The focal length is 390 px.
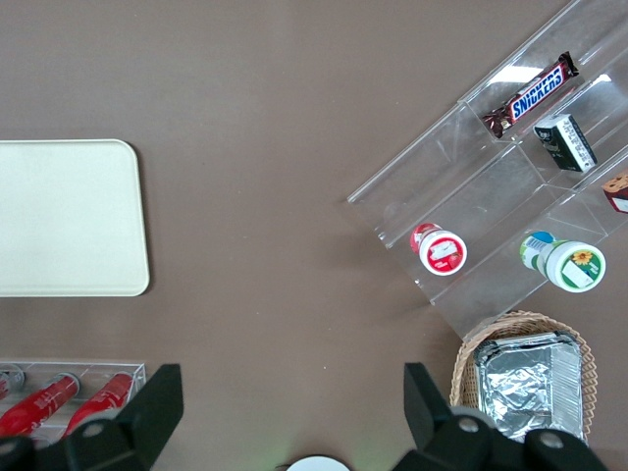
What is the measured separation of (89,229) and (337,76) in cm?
46.2

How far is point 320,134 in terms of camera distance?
596 mm

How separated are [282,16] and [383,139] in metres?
0.23

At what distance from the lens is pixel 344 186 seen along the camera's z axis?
2.011 ft

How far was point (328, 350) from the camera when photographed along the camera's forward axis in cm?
67.1

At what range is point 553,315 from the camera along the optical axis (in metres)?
0.66

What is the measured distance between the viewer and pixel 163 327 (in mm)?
673

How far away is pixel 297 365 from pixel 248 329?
107 millimetres

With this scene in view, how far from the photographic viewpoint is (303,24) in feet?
1.85

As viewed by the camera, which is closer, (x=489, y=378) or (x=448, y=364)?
(x=489, y=378)

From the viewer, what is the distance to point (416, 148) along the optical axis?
590 millimetres

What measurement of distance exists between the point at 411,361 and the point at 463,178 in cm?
32.0

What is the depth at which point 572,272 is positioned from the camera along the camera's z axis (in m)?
0.38

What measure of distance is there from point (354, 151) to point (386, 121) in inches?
2.55

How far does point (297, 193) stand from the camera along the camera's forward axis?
617 mm

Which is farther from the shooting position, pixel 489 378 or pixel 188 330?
pixel 188 330

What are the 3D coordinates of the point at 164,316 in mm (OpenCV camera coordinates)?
(-266, 144, 669)

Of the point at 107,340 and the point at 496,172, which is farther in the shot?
the point at 107,340

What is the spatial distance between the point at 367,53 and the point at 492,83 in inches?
7.31

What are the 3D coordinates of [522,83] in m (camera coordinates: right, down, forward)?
(0.291, -0.214, 0.563)

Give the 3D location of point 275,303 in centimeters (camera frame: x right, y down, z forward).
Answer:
(-7.5, 12.0, 65.6)
